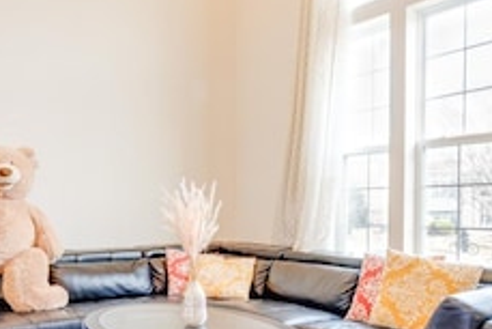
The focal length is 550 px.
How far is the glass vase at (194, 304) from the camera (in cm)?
260.7
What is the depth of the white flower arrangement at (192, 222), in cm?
266.2
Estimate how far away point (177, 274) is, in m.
4.008
